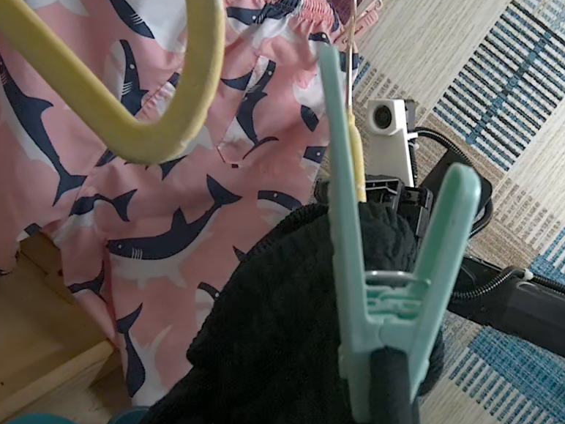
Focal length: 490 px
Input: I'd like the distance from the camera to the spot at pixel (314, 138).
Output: Roughly 497 mm
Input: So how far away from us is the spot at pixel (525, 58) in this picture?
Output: Roughly 700 mm
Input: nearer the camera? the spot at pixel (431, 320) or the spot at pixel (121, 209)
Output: The spot at pixel (431, 320)
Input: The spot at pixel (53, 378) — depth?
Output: Roughly 476 mm
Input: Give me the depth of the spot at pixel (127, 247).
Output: Roughly 541 mm
